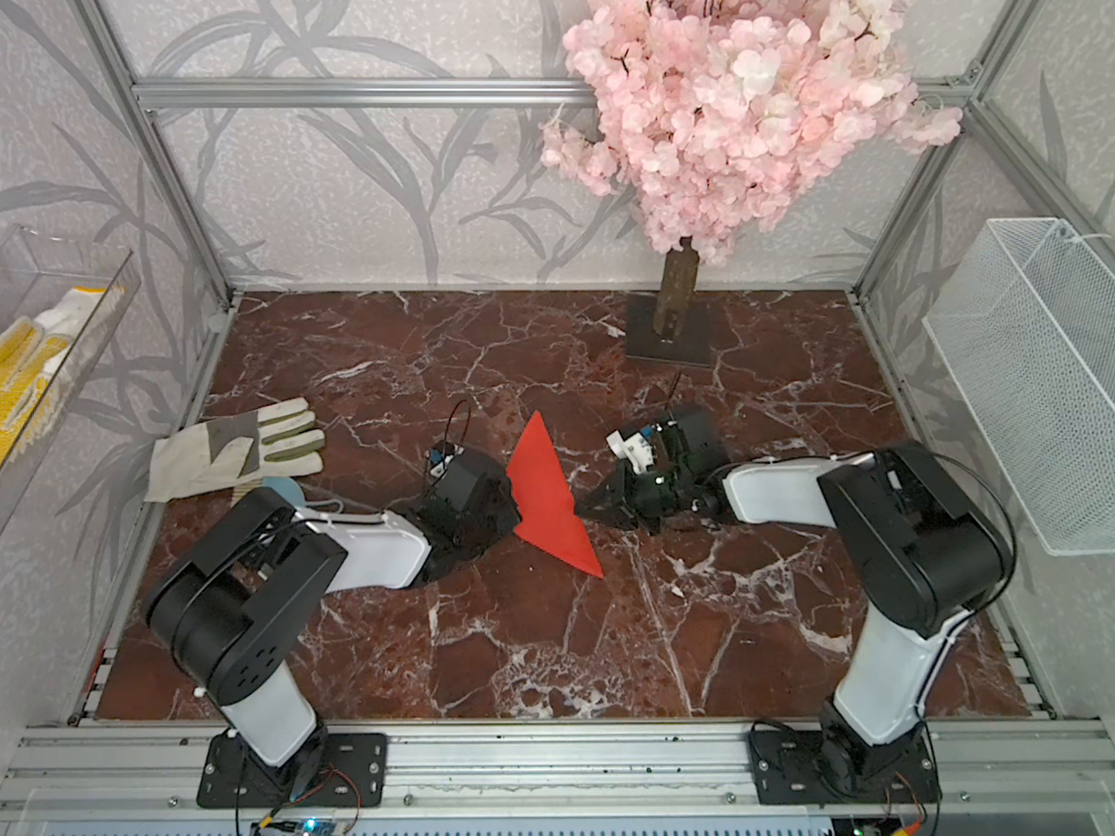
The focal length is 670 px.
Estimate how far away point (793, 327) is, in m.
1.185
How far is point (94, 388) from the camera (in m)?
0.919
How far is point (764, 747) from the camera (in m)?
0.759
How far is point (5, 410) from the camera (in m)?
0.663
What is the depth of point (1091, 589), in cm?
79.6
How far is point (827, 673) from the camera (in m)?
0.821
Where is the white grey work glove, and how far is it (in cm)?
(281, 440), 101.9 cm
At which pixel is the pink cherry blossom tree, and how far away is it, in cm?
(730, 87), 61.0 cm
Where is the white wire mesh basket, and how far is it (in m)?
(1111, 446), 0.623 m
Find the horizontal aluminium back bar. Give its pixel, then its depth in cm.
(157, 94), 95.4 cm
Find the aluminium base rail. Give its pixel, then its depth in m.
(57, 773), 0.769 m
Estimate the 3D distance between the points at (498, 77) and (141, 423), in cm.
74.4
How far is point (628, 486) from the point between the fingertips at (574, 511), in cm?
10.3
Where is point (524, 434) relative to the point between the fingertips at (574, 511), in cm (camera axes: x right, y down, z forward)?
-6.8, -9.2, 10.4
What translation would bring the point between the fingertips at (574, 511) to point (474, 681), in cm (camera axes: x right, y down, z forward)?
-13.2, 17.9, -11.1
